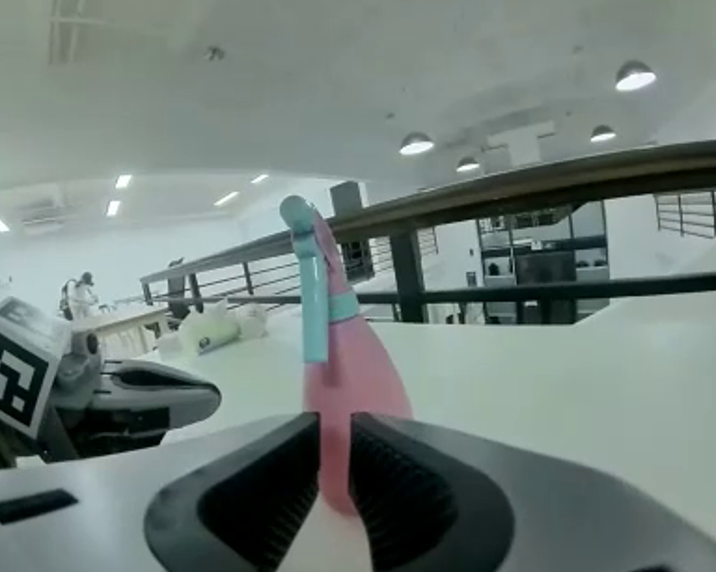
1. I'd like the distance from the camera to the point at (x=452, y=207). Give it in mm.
The depth is 576 millimeters.
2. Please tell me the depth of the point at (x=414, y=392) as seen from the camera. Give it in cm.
Around 34 centimeters.
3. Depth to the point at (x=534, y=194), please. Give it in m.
0.48 meters from the camera.
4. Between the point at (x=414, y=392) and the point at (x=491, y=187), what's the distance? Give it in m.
Approximately 0.42 meters.
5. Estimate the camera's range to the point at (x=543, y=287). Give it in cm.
Estimated at 54 centimeters.
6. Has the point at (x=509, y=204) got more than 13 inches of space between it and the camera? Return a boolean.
True
